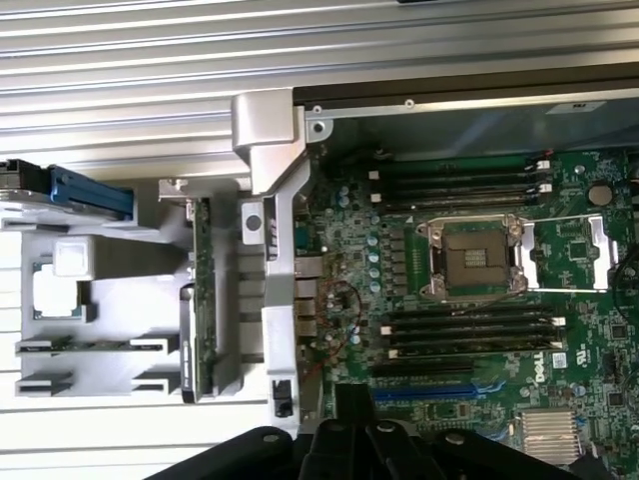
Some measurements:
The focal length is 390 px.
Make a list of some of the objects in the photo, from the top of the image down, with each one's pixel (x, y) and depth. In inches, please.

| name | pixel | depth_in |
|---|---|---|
| blue plastic connector | [67, 186] | 10.5 |
| metal CPU socket | [472, 258] | 13.9 |
| green computer motherboard | [484, 296] | 13.8 |
| silver heatsink | [550, 436] | 13.3 |

